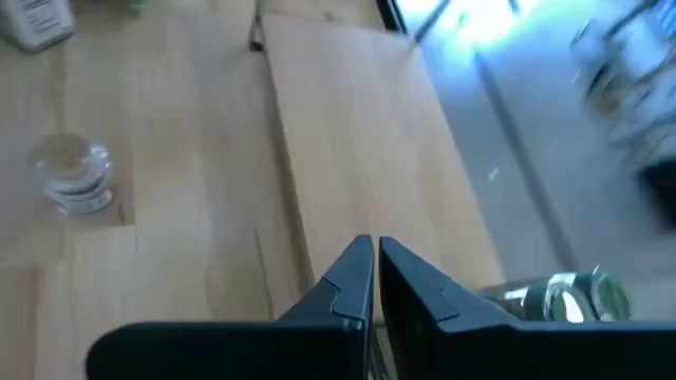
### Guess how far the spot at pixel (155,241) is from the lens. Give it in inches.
10.3

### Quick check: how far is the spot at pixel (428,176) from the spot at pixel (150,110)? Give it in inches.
10.5

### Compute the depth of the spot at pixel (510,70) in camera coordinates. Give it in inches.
86.3

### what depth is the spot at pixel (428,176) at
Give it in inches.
13.5

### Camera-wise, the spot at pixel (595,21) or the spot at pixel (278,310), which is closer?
spot at pixel (278,310)

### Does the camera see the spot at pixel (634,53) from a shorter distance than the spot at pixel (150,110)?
No.

